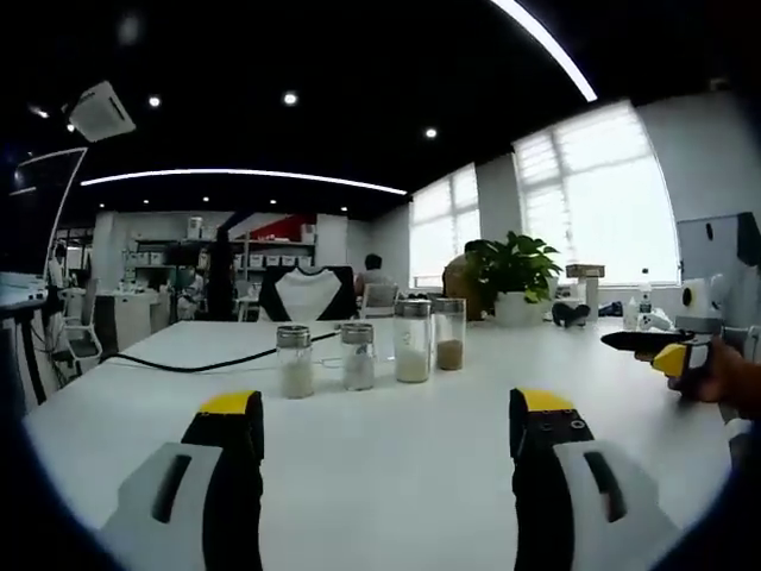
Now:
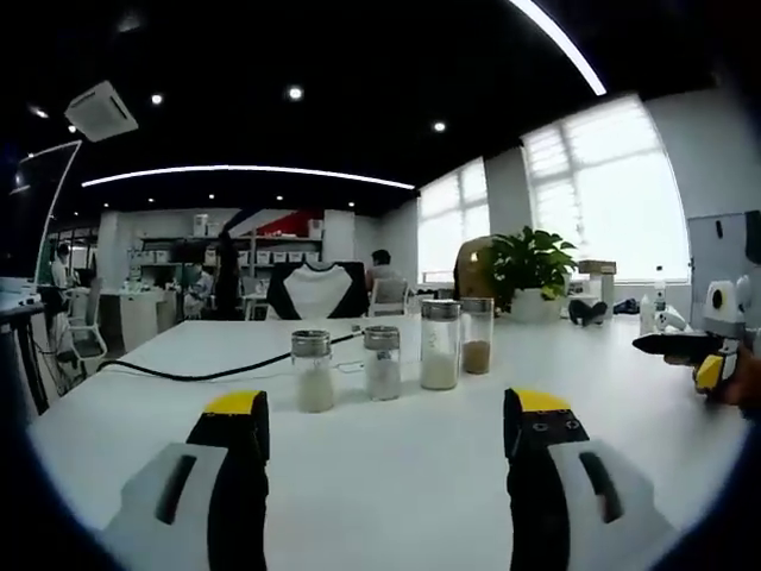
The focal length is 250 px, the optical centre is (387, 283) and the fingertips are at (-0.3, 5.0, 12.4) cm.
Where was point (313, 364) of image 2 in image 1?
[295, 356]
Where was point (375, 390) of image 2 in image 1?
[351, 381]
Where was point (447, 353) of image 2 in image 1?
[421, 350]
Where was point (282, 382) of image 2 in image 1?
[268, 374]
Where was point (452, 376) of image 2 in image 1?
[423, 370]
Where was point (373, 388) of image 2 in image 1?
[350, 379]
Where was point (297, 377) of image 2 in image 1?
[281, 368]
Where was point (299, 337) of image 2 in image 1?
[283, 330]
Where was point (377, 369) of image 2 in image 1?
[354, 362]
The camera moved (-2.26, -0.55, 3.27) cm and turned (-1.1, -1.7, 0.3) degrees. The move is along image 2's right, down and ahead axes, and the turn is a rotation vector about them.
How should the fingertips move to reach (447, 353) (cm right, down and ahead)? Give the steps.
In image 1: (421, 350)
Lens distortion: too large to triangulate
Estimated depth ~ 31.1 cm
Right of the camera ~ 7.8 cm
Down from the camera ~ 9.2 cm
From the fingertips = (right, down, depth) - fingertips = (7.8, 9.2, 31.1) - (-0.3, 5.0, 12.4) = (8.1, 4.2, 18.7) cm
Would the fingertips close on that exact spot? no
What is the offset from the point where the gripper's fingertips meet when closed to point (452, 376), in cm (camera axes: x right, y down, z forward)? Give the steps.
In image 1: (423, 370)
Lens distortion: too large to triangulate
Estimated depth ~ 31.5 cm
Right of the camera ~ 8.7 cm
Down from the camera ~ 12.6 cm
From the fingertips = (right, down, depth) - fingertips = (8.7, 12.6, 31.5) - (-0.3, 5.0, 12.4) = (9.0, 7.6, 19.1) cm
Would the fingertips close on that exact spot? no
